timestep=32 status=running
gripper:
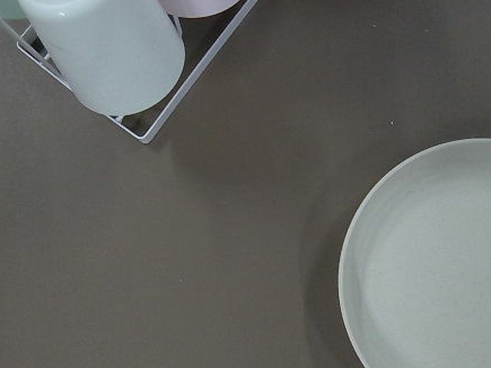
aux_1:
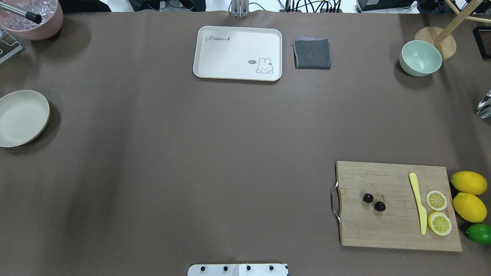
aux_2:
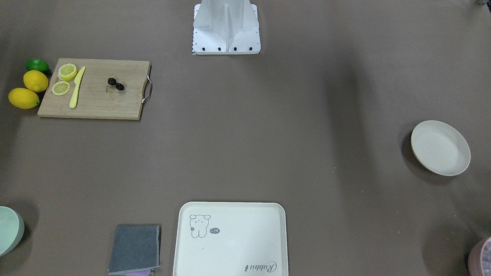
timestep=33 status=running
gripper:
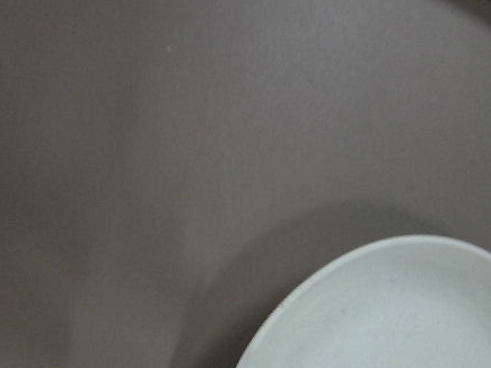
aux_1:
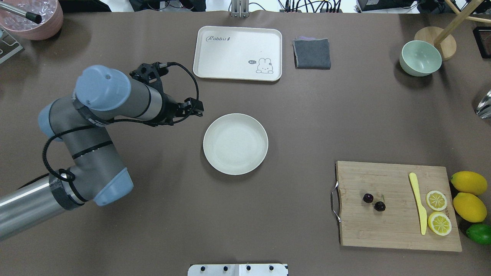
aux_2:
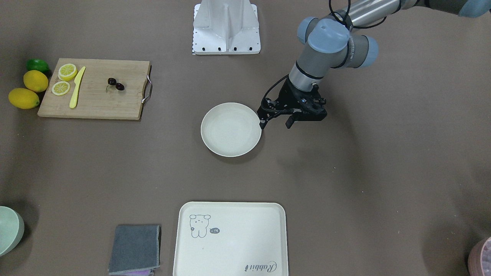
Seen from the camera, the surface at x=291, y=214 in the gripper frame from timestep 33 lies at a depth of 248 mm.
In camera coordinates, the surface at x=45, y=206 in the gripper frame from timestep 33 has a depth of 210 mm.
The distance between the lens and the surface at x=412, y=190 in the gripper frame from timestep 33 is 274 mm.
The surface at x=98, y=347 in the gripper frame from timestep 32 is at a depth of 387 mm.
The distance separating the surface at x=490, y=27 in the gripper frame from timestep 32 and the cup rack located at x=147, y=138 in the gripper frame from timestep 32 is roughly 275 mm.
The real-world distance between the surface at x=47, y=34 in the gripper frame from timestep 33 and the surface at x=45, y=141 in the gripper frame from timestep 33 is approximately 46 mm.
